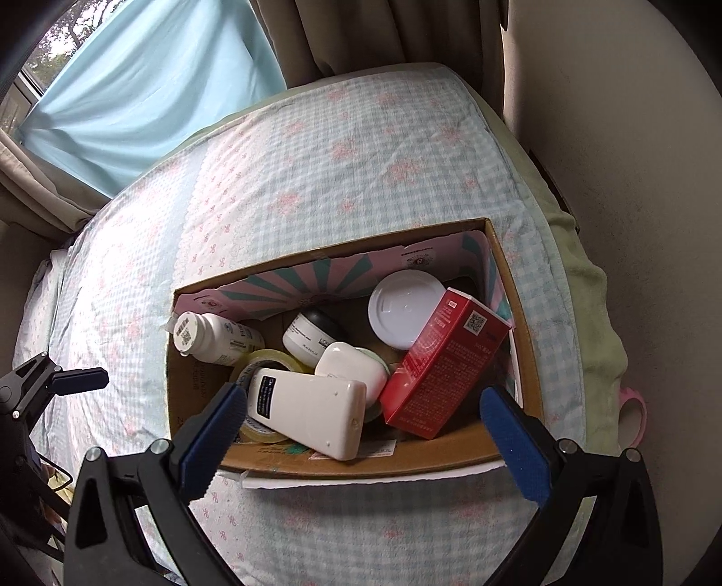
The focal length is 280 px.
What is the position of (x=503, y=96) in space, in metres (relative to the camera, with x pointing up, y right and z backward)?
(0.555, 0.373, -0.495)

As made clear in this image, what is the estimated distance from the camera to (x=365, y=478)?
0.155 meters

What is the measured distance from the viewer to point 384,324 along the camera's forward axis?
0.227m

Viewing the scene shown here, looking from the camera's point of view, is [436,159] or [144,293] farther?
[144,293]

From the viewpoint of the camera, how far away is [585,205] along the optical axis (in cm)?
37.1

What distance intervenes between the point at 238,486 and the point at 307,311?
9.33 inches

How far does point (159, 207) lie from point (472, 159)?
0.646 meters

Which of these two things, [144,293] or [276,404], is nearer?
[276,404]

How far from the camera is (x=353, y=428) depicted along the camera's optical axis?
171 millimetres

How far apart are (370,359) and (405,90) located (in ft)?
1.620

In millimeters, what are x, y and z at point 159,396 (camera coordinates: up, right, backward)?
(-142, -322, -338)

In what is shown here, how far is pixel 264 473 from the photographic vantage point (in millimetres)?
177

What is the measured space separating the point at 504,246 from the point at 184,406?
1.252 feet

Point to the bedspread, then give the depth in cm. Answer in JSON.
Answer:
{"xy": [343, 149], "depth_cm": 37.8}

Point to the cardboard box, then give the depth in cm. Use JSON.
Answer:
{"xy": [451, 455], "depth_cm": 15.2}

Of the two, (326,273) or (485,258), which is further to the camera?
(326,273)

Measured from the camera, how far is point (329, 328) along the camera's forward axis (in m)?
0.250

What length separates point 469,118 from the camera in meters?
0.344

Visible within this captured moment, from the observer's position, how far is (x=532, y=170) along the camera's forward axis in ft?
1.046
